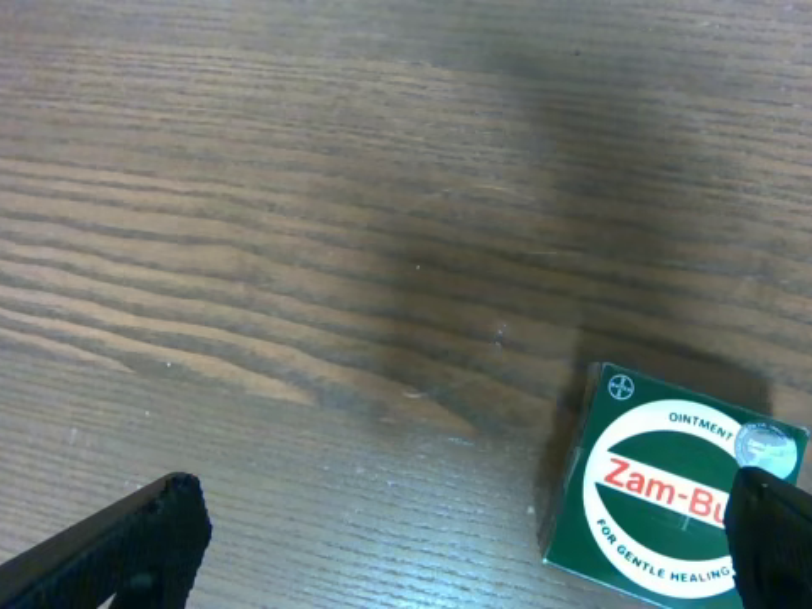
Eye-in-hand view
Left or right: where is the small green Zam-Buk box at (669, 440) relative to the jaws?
The small green Zam-Buk box at (669, 440)? right.

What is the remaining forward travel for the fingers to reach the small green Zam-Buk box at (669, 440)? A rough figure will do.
2in along the approach axis.

